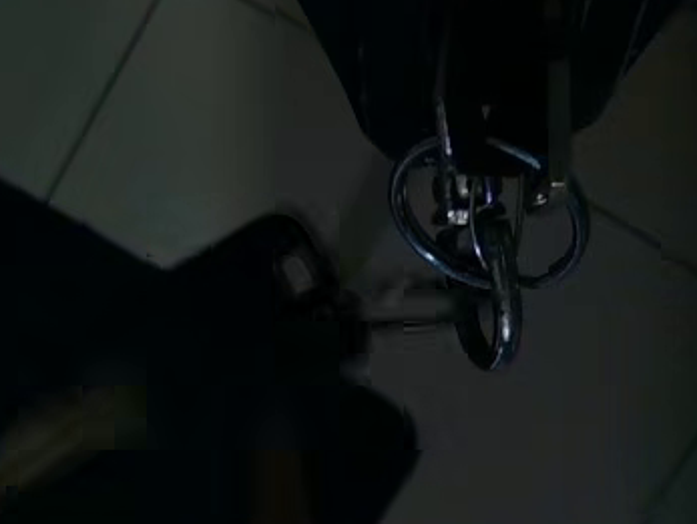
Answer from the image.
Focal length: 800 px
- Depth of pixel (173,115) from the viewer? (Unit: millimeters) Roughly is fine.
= 694
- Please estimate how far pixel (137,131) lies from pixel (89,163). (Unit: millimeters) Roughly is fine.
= 51
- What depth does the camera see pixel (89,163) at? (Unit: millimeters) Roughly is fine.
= 702
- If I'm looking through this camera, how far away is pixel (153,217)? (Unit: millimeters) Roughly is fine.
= 701
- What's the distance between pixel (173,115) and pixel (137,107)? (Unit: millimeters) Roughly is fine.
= 32
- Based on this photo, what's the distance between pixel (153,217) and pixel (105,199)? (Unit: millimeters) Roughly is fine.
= 45
